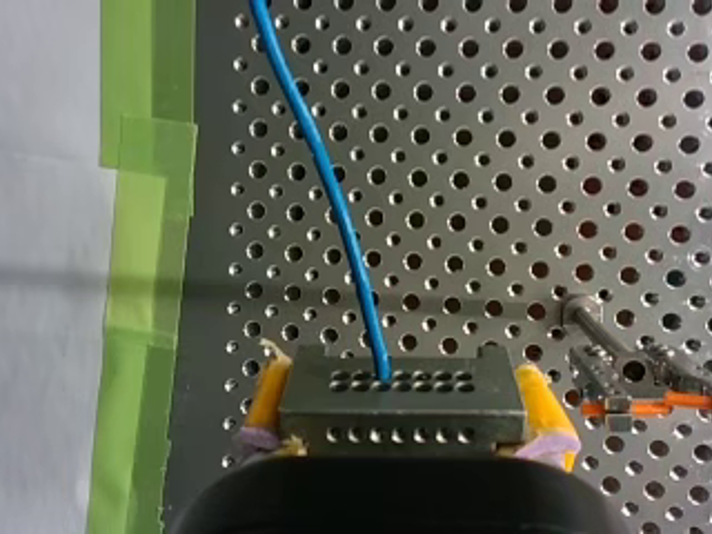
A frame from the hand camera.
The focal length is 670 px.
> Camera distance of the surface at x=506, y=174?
31.6cm
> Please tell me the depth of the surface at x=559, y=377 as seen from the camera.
31.5cm
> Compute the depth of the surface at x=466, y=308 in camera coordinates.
32.0cm
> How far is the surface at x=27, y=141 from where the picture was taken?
36.5cm
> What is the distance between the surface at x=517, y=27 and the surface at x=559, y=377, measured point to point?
16.4cm
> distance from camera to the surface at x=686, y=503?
30.4cm
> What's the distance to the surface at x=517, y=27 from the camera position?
30.7cm
